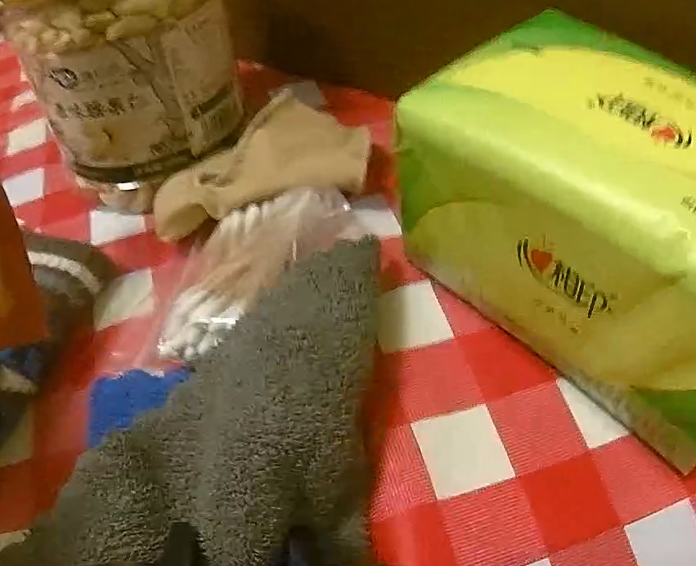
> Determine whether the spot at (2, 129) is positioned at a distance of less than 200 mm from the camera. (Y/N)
N.
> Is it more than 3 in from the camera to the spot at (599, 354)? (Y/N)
Y.
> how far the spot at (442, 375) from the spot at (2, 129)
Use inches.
12.8 in.
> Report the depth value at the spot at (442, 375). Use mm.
209 mm.
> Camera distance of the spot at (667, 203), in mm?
140 mm.
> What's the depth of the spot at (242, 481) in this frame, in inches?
5.8 in.
